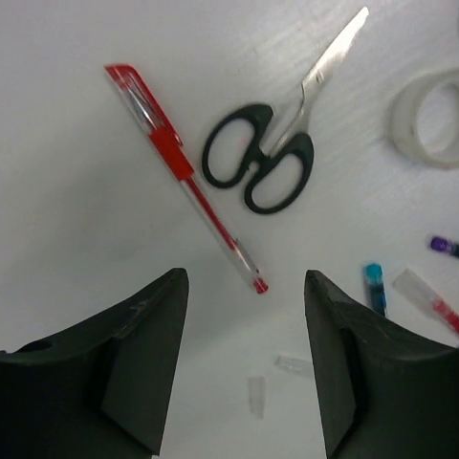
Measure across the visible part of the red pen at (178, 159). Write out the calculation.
Real size ≈ 14.8 cm
Edge pixels: (115, 64), (266, 290)
Size in pixels = √((266 − 115)² + (290 − 64)²) = 272 px
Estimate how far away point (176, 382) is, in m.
0.256
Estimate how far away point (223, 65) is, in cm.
18.6
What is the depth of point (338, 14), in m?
0.182
